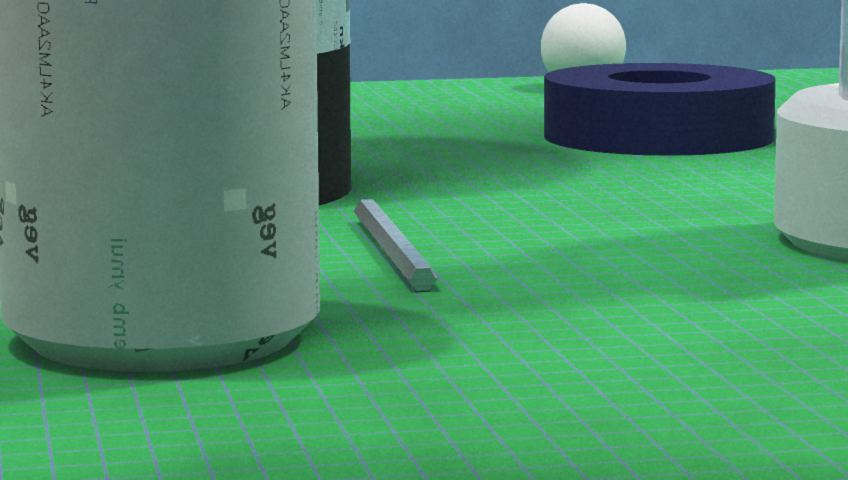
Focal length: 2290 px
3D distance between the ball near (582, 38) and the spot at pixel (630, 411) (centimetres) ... 41.7
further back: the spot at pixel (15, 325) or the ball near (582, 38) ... ball near (582, 38)
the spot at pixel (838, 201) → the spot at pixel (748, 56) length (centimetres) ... 70.1
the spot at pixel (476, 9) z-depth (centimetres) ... 118.0
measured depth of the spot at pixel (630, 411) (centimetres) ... 40.3
